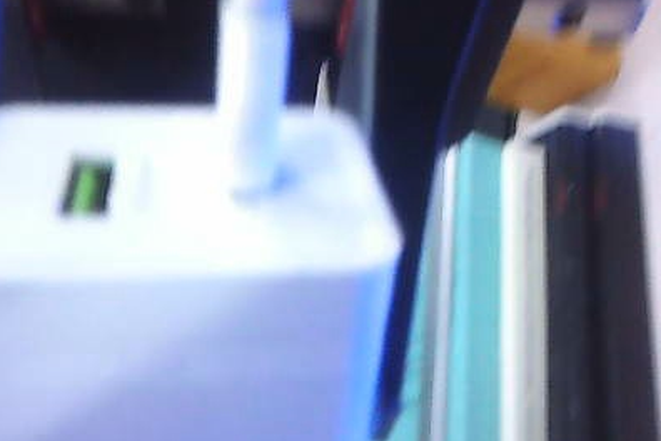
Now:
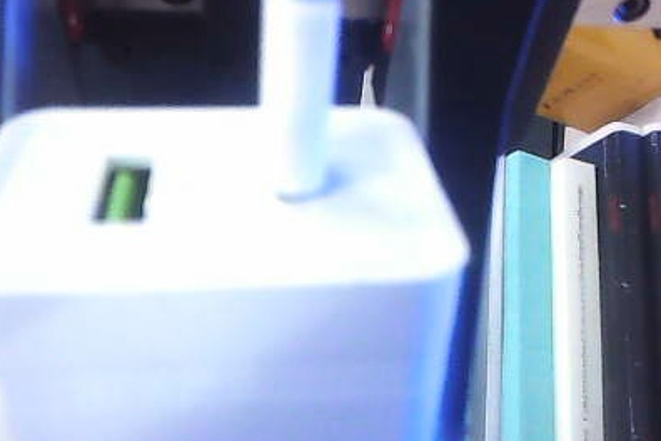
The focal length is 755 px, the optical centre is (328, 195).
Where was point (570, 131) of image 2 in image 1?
[523, 118]
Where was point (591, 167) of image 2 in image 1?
[540, 153]
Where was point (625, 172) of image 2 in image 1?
[571, 161]
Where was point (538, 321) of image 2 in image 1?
[486, 299]
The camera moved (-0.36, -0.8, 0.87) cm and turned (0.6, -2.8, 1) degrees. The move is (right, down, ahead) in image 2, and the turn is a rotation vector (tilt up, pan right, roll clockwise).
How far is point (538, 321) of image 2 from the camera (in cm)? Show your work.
In image 1: (486, 299)
Lens distortion: small
With the camera's turn undone = (486, 299) rotated by (-0.6, 2.8, -1) degrees = (527, 305)
Disparity in y = 305 − 321 = -16 px
Pixels from centre = 305 − 195 = 110 px
Depth = (focal length × move down − pixels from centre × move ahead) ÷ disparity = (755 × (-0.8) − 110 × 0.87) ÷ (-16) = (-604 − 95.7) ÷ (-16) = -699.7 ÷ (-16) = 43.7 cm
